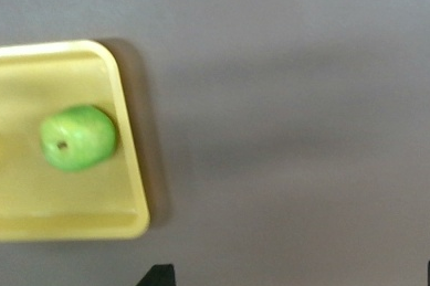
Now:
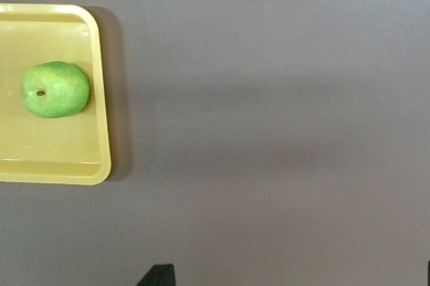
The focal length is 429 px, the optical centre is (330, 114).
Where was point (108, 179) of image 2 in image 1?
[148, 229]
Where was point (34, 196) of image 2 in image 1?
[71, 252]
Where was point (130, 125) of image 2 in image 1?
[165, 167]
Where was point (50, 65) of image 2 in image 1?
[68, 112]
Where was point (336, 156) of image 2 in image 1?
[405, 181]
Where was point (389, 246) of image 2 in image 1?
out of view
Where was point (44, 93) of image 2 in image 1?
[66, 145]
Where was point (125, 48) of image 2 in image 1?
[149, 81]
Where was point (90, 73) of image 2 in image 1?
[113, 113]
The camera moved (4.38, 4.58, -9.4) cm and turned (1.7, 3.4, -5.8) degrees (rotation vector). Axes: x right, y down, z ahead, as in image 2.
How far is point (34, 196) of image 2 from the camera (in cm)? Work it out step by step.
Same point in image 1: (71, 252)
Lens distortion: small
Without the rotation = (71, 252) rotated by (-1.7, -3.4, 5.8) degrees = (18, 242)
Disparity in y = 242 - 196 = 46 px
Pixels from centre = 242 - 114 = 128 px
Depth = (focal length * move down - pixels from centre * move ahead) / disparity = (429 * 4.58 - 128 * (-9.4)) / 46 = (1964.82 - (-1203.2)) / 46 = 3168.02 / 46 = 68.9 cm
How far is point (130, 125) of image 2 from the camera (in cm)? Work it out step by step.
Same point in image 1: (165, 167)
Lens distortion: small
Without the rotation = (165, 167) rotated by (-1.7, -3.4, 5.8) degrees = (129, 163)
Disparity in y = 163 - 125 = 38 px
Pixels from centre = 163 - 114 = 49 px
Depth = (focal length * move down - pixels from centre * move ahead) / disparity = (429 * 4.58 - 49 * (-9.4)) / 38 = (1964.82 - (-460.6)) / 38 = 2425.42 / 38 = 63.8 cm
